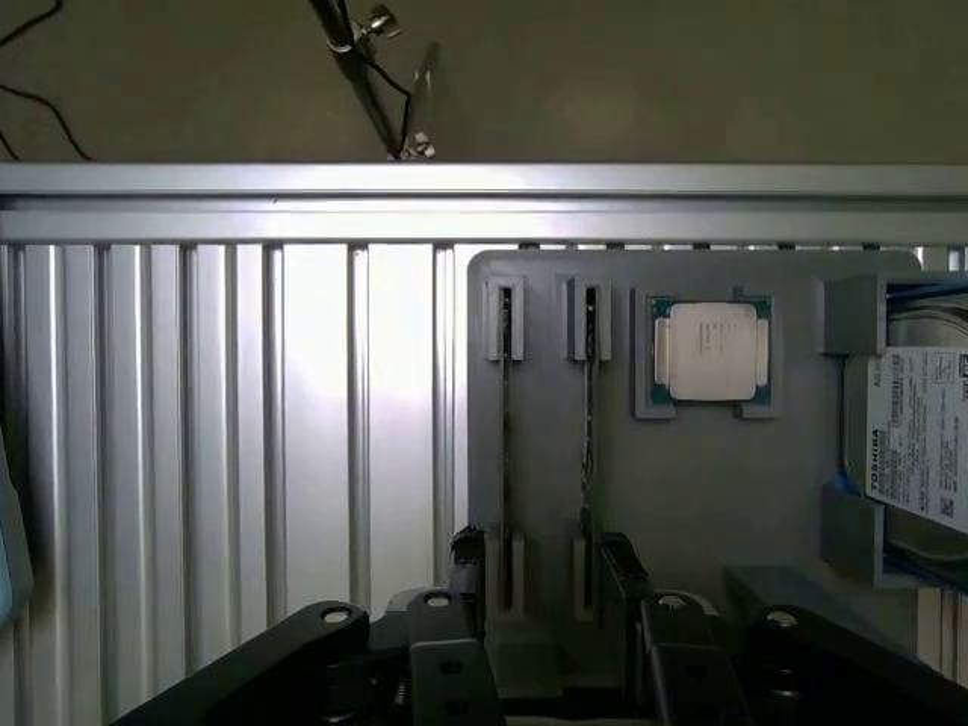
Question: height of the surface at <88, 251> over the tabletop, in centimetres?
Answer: Approx. 0.0cm

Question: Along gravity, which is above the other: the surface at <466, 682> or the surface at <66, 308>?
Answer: The surface at <466, 682>

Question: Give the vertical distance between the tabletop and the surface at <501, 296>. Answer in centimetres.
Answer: Approx. 3.2cm

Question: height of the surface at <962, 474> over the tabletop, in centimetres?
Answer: Approx. 8.1cm

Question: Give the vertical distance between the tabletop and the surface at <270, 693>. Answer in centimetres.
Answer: Approx. 19.2cm

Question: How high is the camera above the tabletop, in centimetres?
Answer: Approx. 27.5cm

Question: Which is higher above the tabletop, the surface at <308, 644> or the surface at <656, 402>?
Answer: The surface at <308, 644>

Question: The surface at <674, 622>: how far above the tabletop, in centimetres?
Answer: Approx. 17.9cm

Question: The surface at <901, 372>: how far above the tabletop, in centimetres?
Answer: Approx. 5.2cm

